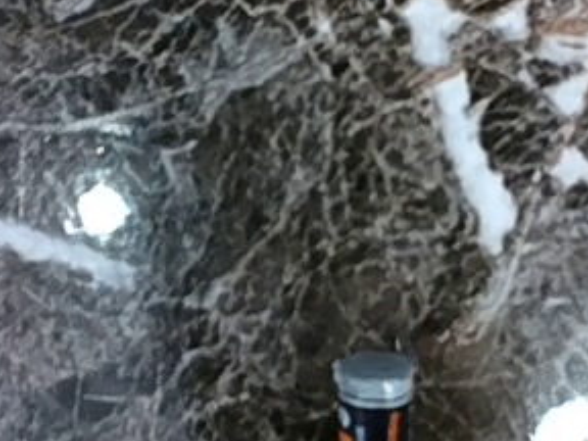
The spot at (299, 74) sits 9.7 centimeters from the camera.
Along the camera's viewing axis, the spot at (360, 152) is 9.8 centimeters out.
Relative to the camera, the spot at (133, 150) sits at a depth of 10.1 centimeters.
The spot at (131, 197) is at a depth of 10.3 centimeters.
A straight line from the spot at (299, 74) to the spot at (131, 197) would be 3.1 centimeters long.
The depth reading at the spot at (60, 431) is 11.0 centimeters.
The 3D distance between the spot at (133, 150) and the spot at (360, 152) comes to 3.3 centimeters.
